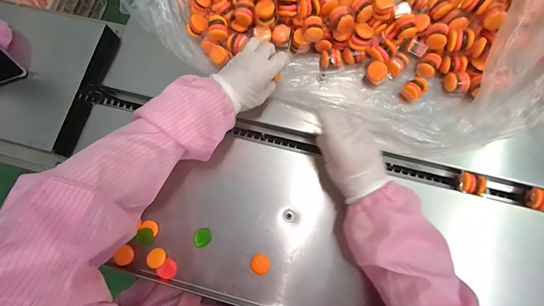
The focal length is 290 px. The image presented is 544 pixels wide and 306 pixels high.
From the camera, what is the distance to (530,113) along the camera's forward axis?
432 mm

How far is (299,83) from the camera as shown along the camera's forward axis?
1.562 ft

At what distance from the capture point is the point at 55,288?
23.1 cm

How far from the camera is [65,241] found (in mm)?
260

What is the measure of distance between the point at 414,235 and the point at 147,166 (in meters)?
0.33

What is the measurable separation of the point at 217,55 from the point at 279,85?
0.11m

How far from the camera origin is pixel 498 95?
444mm

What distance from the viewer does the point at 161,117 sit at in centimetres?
36.2

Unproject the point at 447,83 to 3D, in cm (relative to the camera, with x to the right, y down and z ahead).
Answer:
(27.9, -11.0, 46.7)

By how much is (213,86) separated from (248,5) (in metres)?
0.17

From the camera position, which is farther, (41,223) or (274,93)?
(274,93)

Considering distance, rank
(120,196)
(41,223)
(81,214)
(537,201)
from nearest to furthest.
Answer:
(41,223), (81,214), (120,196), (537,201)

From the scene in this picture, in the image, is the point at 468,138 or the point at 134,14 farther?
the point at 134,14

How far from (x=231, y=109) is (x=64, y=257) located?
0.24 meters

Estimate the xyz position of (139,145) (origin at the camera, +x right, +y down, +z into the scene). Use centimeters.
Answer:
(-15.5, -0.9, 34.4)

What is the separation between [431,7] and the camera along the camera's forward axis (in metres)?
0.47

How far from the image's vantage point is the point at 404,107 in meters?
0.47

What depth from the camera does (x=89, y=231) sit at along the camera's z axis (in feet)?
0.93

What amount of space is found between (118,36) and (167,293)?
1.542 ft

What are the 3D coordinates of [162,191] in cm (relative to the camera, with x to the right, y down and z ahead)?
(-16.3, 5.7, 44.2)

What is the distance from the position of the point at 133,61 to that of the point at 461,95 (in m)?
0.56

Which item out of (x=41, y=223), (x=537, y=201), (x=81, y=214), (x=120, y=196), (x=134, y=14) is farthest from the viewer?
(x=134, y=14)

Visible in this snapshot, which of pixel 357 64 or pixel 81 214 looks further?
pixel 357 64
